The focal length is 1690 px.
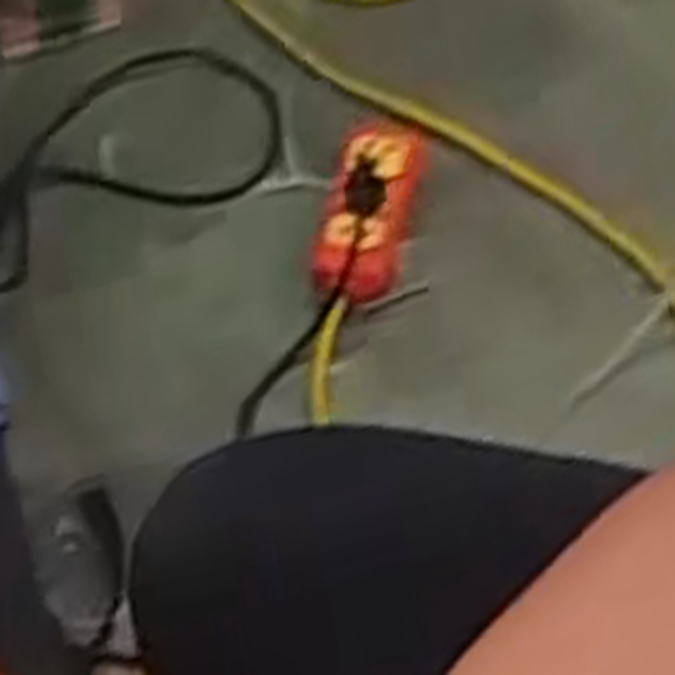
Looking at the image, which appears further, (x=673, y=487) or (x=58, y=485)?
(x=58, y=485)

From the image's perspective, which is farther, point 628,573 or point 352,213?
point 352,213

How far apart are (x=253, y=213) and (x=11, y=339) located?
0.22 meters

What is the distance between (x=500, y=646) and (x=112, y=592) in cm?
71.1

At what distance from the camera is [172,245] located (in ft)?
4.23

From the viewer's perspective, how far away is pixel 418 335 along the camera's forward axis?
1.22 meters

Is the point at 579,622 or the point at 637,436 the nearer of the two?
the point at 579,622

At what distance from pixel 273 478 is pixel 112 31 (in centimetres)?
82.2

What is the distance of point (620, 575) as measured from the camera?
456 mm

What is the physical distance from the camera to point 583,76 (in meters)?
1.56

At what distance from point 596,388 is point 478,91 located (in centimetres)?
40.7

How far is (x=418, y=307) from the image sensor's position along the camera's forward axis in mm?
1234

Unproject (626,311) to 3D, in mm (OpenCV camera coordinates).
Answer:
(205, -18, 1225)

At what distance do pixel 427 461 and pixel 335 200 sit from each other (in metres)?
0.64

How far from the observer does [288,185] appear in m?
1.32

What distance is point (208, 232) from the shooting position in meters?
1.30

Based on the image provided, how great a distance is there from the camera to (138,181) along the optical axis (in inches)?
52.68

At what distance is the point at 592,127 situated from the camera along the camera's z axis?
5.189 ft

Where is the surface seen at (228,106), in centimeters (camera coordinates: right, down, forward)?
(-9.0, -19.0, 138.9)

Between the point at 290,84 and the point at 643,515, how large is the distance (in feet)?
3.13

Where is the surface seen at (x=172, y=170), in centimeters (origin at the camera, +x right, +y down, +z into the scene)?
(-13.2, -13.4, 134.8)
